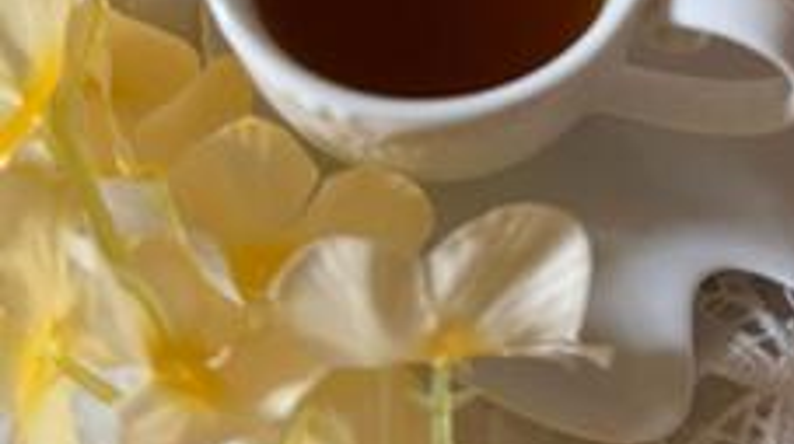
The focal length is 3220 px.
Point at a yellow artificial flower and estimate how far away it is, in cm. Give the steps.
Pixel: (445, 295)
Edge pixels: (281, 312), (589, 277)
Apparent size = sqrt((589 - 281)**2 + (312 - 277)**2) = 310 px
Physical size ~ 5.1 cm
Depth = focal length * physical size / apparent size = 3220 * 5.1 / 310 = 53.0 cm
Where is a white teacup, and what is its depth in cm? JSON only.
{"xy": [582, 61], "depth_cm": 56.5}
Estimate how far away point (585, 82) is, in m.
0.570
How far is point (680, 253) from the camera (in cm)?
58.7
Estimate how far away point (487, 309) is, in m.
0.535
